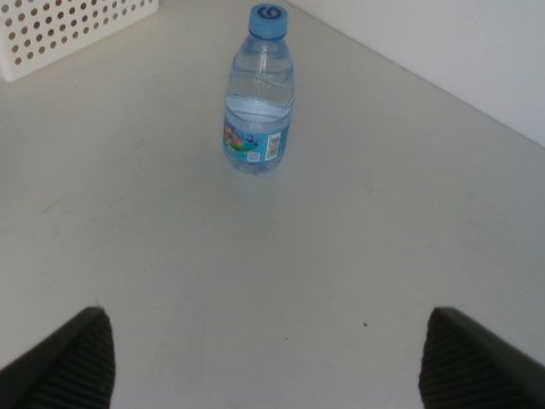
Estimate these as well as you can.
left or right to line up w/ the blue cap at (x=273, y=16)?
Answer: I'm going with right.
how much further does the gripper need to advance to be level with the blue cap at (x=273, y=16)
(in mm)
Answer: It's 350 mm.
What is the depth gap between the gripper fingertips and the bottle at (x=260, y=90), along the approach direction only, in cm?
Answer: The bottle at (x=260, y=90): 35.1 cm.
